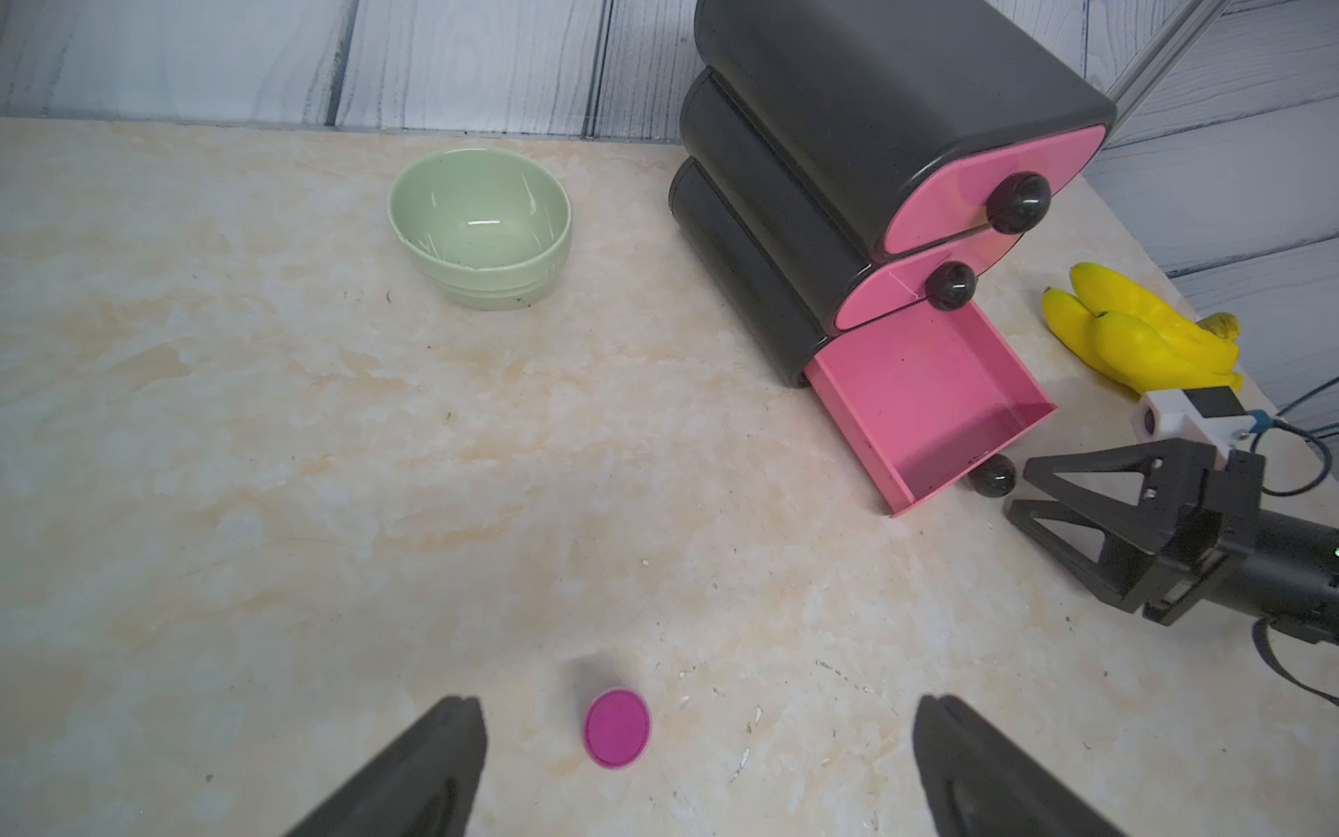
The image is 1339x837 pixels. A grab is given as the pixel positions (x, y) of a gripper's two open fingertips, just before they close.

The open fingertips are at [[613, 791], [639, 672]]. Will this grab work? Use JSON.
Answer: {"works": true}

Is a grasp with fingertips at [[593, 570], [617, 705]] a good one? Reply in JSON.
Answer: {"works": false, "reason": "finger_hits_object"}

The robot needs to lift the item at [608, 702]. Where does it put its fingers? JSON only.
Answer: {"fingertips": [[583, 783], [643, 673]]}

